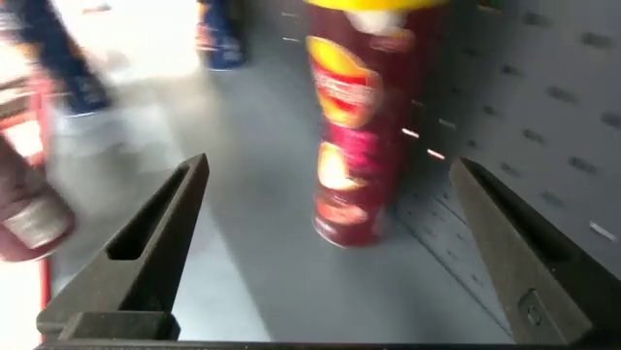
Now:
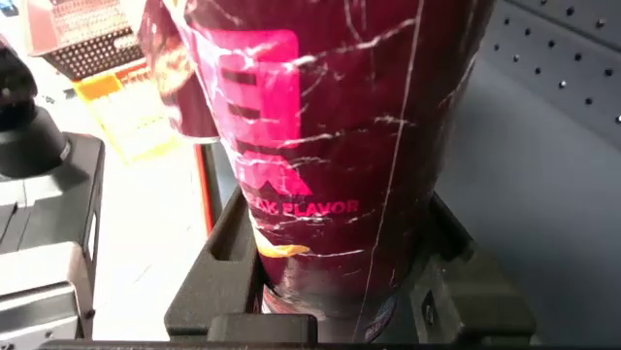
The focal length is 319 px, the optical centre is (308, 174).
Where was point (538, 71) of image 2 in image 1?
hidden
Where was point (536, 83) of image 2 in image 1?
hidden
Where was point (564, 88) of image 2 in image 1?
hidden
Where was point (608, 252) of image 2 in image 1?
[365, 284]
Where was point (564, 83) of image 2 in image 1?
hidden
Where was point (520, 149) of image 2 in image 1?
hidden
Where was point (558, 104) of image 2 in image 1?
hidden
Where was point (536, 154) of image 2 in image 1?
hidden
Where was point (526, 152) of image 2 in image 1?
hidden
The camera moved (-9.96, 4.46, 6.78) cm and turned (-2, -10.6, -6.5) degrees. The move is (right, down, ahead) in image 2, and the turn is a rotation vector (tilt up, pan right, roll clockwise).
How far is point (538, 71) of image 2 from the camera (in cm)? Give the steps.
Match in image 1: hidden, so can't triangulate
Depth by eye ≈ 28.1 cm
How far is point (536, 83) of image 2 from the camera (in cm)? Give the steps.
Match in image 1: hidden, so can't triangulate
Depth by eye ≈ 28.1 cm
